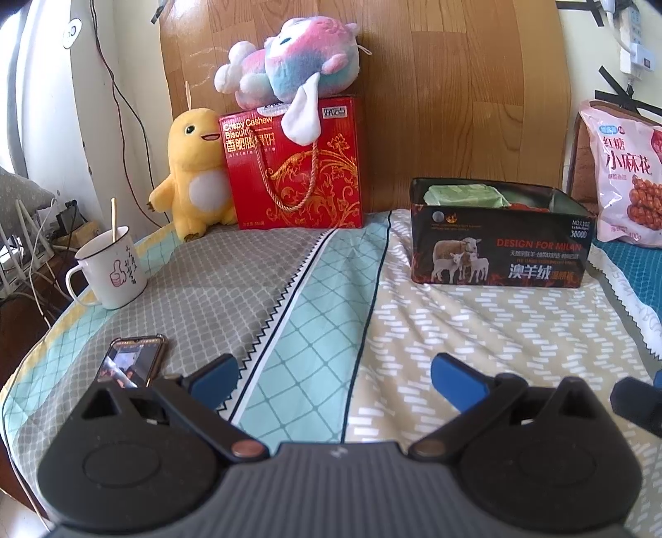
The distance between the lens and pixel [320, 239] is 40.5cm.
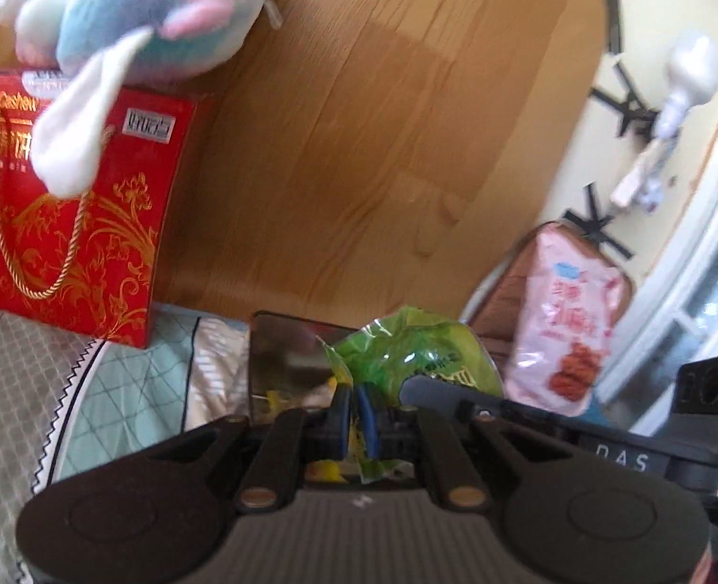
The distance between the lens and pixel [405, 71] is 27.0cm.
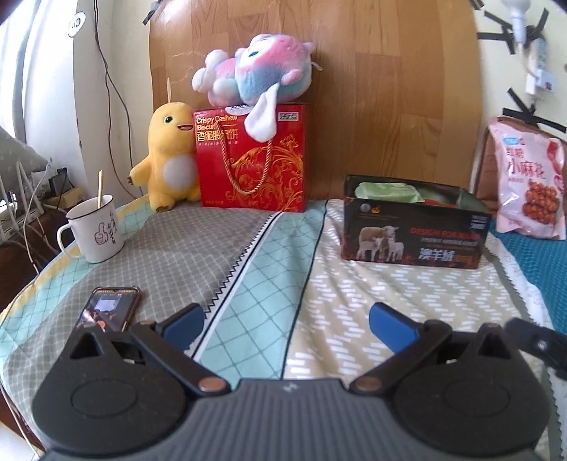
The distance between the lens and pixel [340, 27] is 38.0cm.
